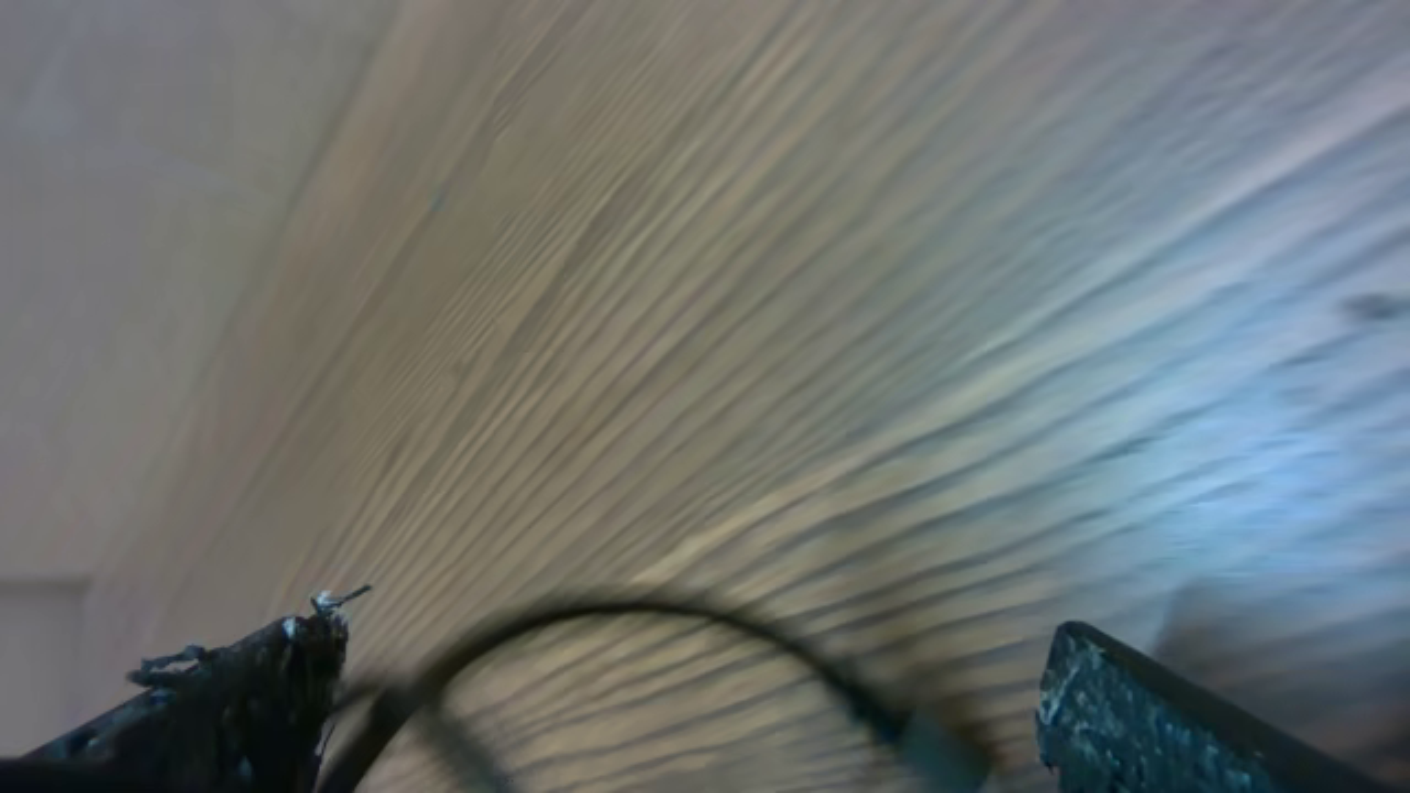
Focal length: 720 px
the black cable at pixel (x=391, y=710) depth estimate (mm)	308
